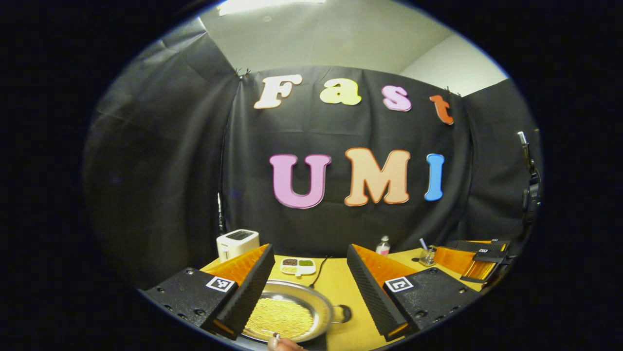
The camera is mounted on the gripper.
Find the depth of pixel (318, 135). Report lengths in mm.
743mm
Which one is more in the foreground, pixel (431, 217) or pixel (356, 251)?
pixel (356, 251)
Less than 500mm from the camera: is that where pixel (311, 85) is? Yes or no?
no
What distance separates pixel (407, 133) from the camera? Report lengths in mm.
680mm
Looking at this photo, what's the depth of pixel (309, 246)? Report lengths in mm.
745mm
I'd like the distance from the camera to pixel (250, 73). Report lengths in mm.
848mm
